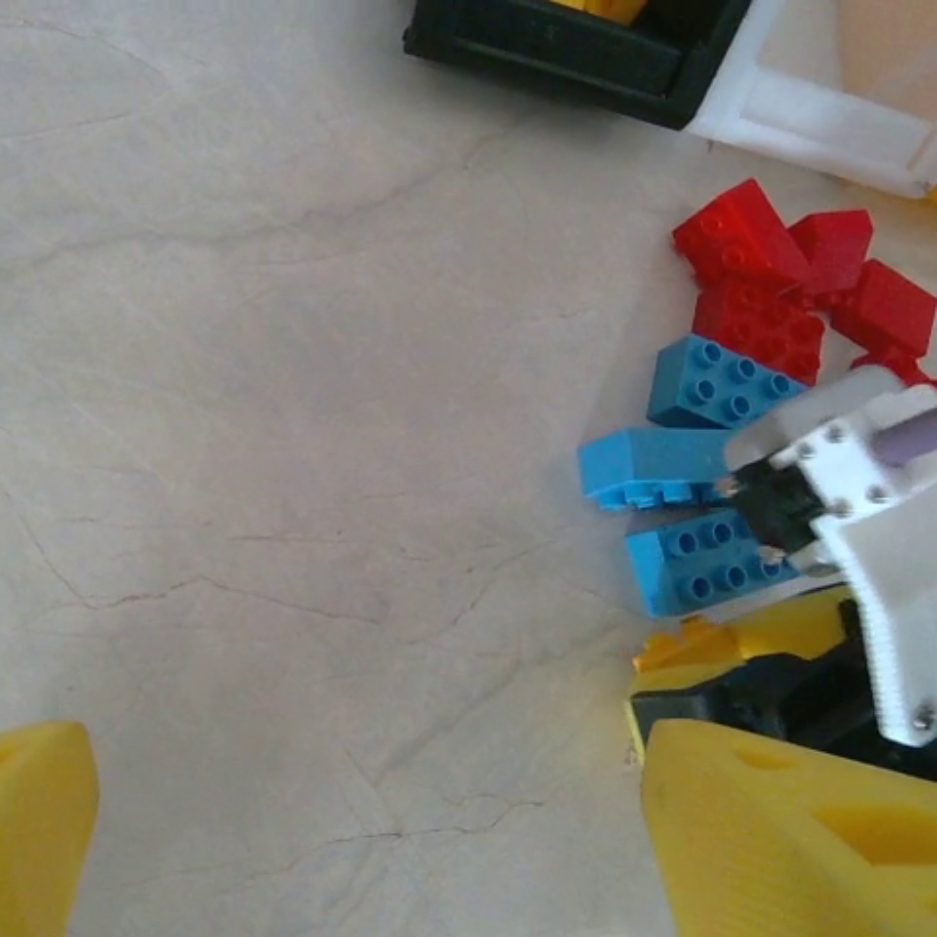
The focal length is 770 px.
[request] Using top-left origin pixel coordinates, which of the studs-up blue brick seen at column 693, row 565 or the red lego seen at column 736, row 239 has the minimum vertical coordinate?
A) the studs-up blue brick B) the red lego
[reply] B
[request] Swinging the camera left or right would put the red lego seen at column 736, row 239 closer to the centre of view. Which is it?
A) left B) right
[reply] B
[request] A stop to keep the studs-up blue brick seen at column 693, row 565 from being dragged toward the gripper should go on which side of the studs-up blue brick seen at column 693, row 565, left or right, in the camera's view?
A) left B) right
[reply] A
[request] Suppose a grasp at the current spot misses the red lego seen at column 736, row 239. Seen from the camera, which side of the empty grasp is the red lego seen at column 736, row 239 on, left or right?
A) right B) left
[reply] A
